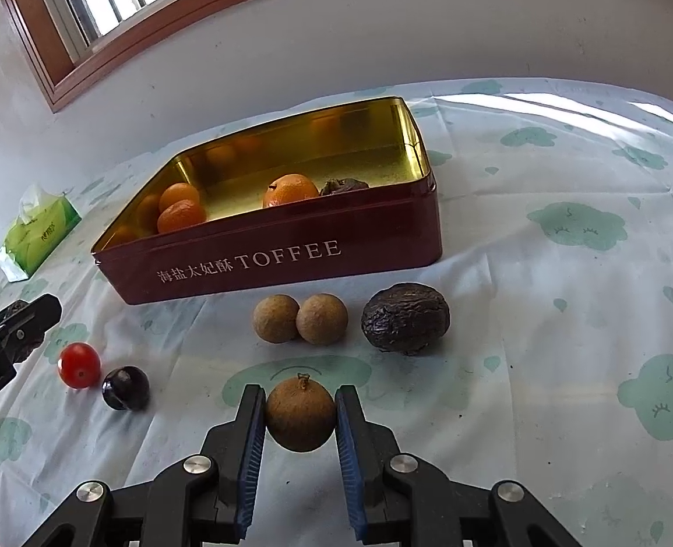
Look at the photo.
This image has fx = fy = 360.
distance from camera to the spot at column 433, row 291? 148 mm.
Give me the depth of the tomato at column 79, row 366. 174 mm.
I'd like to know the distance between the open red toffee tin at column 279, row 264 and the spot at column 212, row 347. 60 mm.
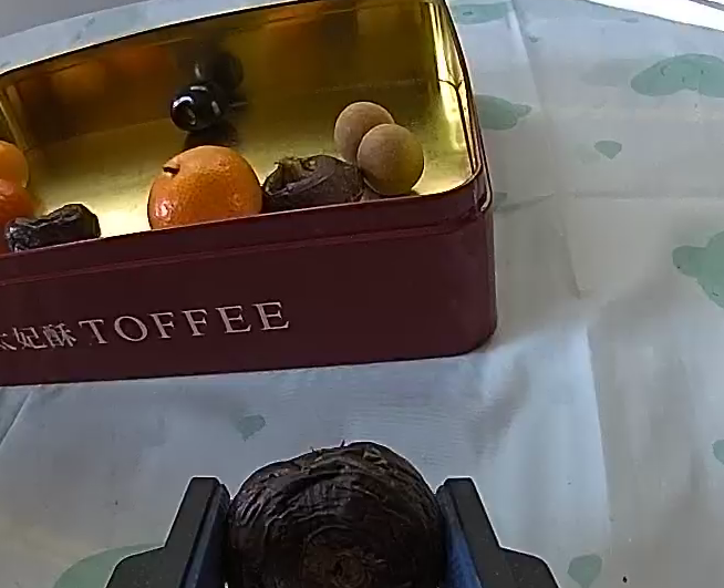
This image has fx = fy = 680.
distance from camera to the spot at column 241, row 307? 177 mm.
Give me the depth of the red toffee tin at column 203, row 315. 179 mm.
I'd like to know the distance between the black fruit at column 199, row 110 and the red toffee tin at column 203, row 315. 156 mm.
